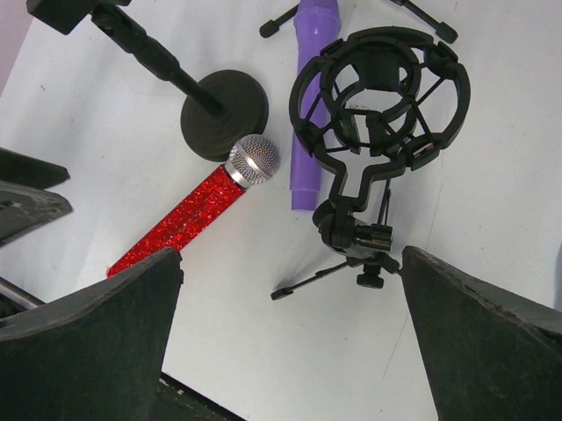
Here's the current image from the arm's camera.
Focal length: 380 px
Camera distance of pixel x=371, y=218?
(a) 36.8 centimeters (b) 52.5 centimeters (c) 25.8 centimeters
(a)

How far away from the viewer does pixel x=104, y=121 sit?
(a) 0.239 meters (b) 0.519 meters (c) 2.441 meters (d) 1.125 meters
(b)

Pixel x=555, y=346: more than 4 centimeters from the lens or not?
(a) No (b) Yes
(b)

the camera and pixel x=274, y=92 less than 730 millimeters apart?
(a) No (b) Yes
(b)

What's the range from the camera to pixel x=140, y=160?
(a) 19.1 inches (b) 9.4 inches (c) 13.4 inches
(a)

